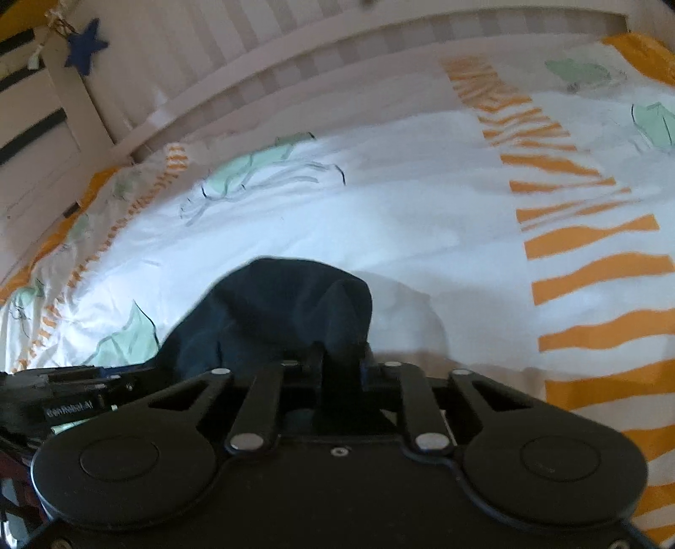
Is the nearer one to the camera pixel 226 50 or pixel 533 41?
pixel 533 41

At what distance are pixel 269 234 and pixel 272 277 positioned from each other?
0.379ft

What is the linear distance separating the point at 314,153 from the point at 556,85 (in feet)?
1.330

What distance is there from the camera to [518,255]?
0.529ft

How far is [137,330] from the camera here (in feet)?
0.941

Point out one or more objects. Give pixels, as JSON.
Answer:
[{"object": "blue star", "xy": [87, 44]}]

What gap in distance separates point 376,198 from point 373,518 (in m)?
0.230

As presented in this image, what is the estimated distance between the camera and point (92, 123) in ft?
2.794

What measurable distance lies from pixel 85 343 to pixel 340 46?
0.807 meters

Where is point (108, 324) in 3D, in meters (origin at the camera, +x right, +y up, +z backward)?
(-0.302, -0.062, -0.322)

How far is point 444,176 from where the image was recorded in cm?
24.1

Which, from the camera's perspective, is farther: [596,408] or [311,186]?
[311,186]

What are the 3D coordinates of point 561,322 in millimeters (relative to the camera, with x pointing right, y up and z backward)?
(105, -22, -123)

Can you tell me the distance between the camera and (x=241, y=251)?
0.921 feet

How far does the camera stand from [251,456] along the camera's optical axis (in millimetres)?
52

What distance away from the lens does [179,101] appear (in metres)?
0.778

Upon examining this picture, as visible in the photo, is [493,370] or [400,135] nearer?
[493,370]

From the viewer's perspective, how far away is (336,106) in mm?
542
